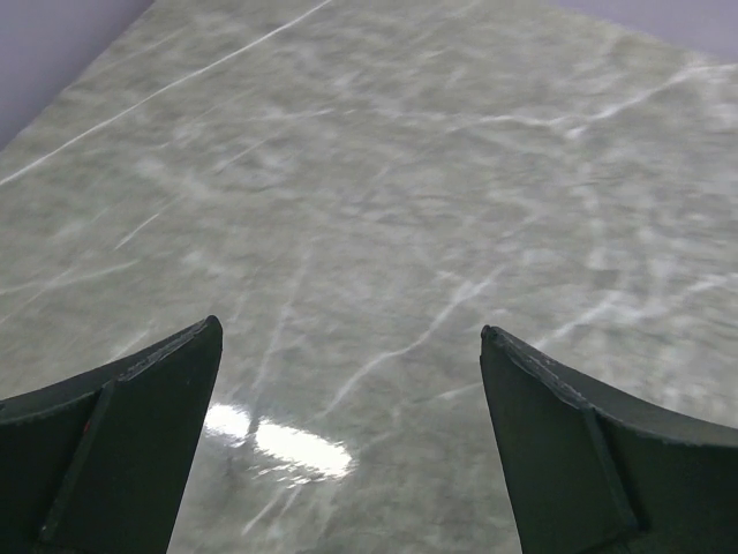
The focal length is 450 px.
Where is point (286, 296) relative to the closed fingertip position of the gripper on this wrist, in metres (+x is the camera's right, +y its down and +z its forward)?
(-0.036, -0.009, 0.086)

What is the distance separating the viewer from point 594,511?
74 mm

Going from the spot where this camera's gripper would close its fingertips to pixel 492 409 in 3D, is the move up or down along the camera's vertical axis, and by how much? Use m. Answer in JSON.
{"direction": "down", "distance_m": 0.021}

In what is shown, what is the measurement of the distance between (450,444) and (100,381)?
0.528 ft

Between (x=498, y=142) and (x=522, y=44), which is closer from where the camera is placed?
(x=498, y=142)

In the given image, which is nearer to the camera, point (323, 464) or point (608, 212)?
point (323, 464)

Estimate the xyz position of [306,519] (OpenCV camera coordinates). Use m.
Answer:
(-0.026, 0.101, 0.189)

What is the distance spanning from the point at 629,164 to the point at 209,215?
0.926ft

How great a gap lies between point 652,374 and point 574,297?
0.184ft

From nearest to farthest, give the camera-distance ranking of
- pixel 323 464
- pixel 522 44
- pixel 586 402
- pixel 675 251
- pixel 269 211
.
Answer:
pixel 586 402
pixel 323 464
pixel 269 211
pixel 675 251
pixel 522 44

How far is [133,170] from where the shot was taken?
26.0 centimetres

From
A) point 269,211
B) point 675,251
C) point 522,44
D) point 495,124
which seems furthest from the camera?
point 522,44

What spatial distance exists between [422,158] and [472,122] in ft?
0.173

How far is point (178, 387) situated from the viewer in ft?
0.381

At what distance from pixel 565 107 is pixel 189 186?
270 millimetres

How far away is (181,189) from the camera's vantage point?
258 millimetres

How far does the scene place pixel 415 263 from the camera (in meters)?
0.254

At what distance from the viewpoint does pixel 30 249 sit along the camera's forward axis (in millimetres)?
230

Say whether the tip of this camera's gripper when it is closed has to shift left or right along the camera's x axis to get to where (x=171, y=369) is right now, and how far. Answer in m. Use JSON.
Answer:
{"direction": "left", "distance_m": 0.043}

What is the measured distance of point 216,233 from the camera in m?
0.247

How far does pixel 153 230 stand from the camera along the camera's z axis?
244 mm

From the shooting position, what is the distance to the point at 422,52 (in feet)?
1.121

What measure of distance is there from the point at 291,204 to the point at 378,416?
12.9 cm

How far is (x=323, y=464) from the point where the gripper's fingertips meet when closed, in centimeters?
8.3

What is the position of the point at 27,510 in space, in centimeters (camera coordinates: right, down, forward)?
(-5.1, 3.5, 6.7)

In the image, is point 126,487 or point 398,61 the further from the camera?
point 398,61

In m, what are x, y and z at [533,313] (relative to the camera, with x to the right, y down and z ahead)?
(0.091, 0.018, 0.248)
